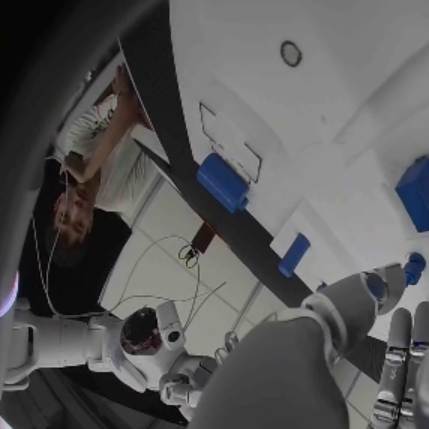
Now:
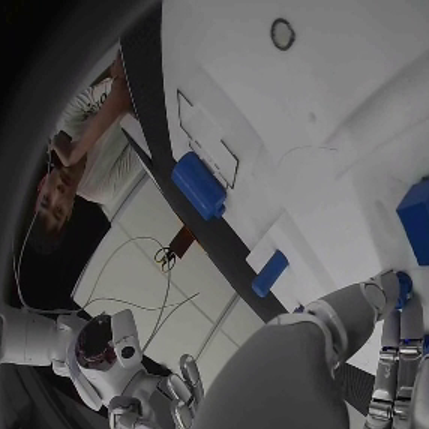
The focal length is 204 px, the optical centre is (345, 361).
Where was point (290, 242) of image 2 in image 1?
[310, 225]
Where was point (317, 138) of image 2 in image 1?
[328, 136]
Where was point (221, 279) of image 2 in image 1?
[243, 270]
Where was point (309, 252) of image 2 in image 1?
[329, 233]
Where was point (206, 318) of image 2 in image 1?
[231, 308]
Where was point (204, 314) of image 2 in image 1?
[229, 304]
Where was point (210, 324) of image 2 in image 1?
[236, 314]
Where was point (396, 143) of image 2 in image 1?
[391, 134]
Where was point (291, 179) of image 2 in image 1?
[308, 170]
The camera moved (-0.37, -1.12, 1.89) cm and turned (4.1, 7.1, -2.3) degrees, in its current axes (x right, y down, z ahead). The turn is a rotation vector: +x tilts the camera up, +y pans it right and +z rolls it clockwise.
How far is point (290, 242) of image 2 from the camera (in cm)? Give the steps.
In image 1: (310, 225)
Lens distortion: too large to triangulate
Depth ≈ 15.3 cm
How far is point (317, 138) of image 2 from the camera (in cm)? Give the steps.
In image 1: (328, 136)
Lens distortion: too large to triangulate
Depth ≈ 7.2 cm
